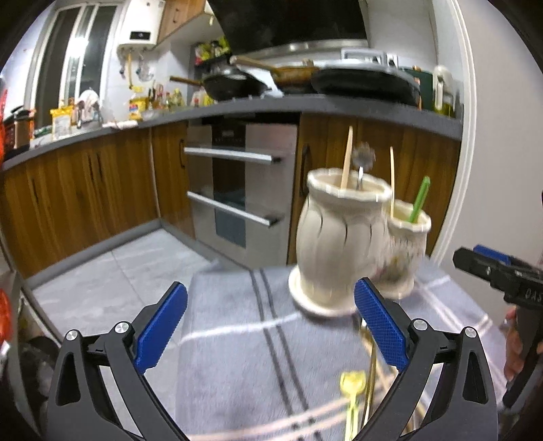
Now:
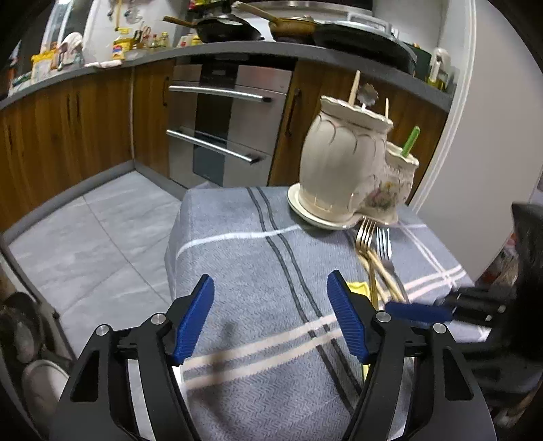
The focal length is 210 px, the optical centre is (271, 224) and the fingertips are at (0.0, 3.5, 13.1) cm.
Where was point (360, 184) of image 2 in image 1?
[357, 273]
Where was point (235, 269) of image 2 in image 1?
[228, 363]
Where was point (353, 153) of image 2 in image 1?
[344, 244]
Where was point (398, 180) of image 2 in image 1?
[406, 253]
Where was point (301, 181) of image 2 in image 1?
[299, 268]
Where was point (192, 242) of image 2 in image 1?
[192, 335]
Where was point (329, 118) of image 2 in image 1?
[317, 203]
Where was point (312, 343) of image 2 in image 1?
[294, 434]
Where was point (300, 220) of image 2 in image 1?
[300, 308]
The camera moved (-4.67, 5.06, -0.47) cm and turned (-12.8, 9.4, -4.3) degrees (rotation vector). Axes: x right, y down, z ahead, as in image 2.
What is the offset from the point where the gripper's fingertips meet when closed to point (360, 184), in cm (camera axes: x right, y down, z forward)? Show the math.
Same point in image 1: (357, 273)
Lens distortion: small
With the camera's turn undone = (357, 273) rotated by (12.8, -9.4, 4.3) degrees = (315, 229)
Parallax in x = 315 - 360 = -45 px
Pixels from centre = 315 - 271 = 44 px
Depth = (focal length * move right - pixels from centre * move ahead) / parallax = (210 * (-4.67) - 44 * (-0.47)) / (-45) = (-980.7 - (-20.68)) / (-45) = -960.02 / (-45) = 21.3 cm
Right of the camera ≈ 9.7 cm
Down from the camera ≈ -4.4 cm
Offset = (right, down, depth) - fingertips = (9.7, -4.4, 21.3) - (0.0, 3.5, 13.1) = (9.7, -7.9, 8.2) cm
If I closed now, would that point be between the fingertips? no
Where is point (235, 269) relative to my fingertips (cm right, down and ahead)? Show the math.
Same point in image 1: (228, 363)
Lens distortion: too large to triangulate
Depth by eye ≈ 19.0 cm
Right of the camera ≈ -3.4 cm
Down from the camera ≈ 4.2 cm
Offset = (right, down, depth) - fingertips = (-3.4, 4.2, 19.0) - (0.0, 3.5, 13.1) = (-3.4, 0.7, 5.9) cm
If I closed now, would that point be between the fingertips? no
